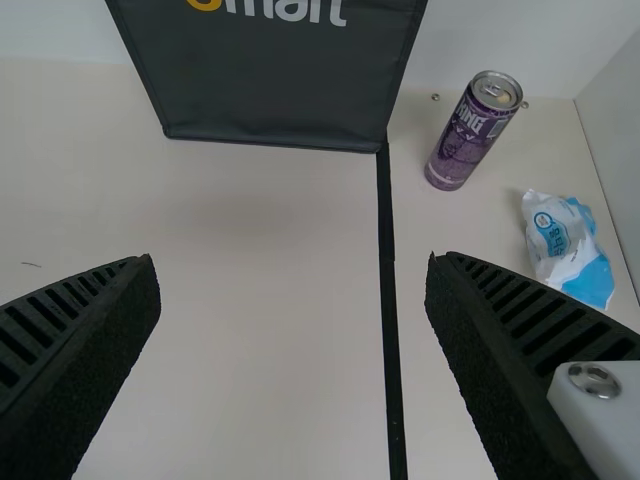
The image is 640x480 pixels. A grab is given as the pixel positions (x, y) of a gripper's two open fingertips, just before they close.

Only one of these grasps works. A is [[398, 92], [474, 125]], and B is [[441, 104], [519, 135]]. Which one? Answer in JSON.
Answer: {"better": "B", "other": "finger_hits_object"}

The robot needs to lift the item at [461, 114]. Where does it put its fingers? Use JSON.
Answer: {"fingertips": [[451, 94], [516, 128]]}

